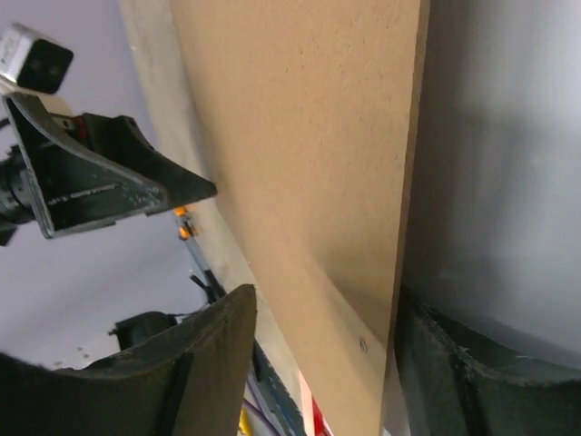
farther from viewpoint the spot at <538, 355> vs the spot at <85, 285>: The spot at <85, 285>.
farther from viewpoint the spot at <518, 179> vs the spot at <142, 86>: The spot at <142, 86>.
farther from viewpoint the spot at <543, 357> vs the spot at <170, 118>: The spot at <170, 118>.
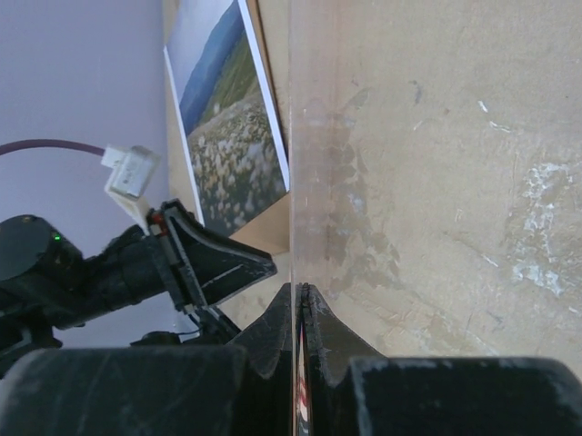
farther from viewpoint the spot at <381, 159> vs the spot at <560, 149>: The spot at <381, 159>.
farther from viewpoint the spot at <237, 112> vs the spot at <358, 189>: The spot at <237, 112>.
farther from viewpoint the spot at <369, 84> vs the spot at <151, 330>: The spot at <151, 330>.
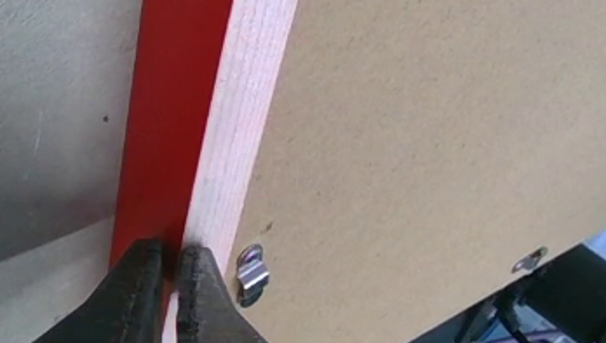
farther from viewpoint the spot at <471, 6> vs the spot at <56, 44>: The spot at <471, 6>.
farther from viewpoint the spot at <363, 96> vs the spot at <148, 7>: The spot at <363, 96>.
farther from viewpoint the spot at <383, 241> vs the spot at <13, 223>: The spot at <383, 241>.
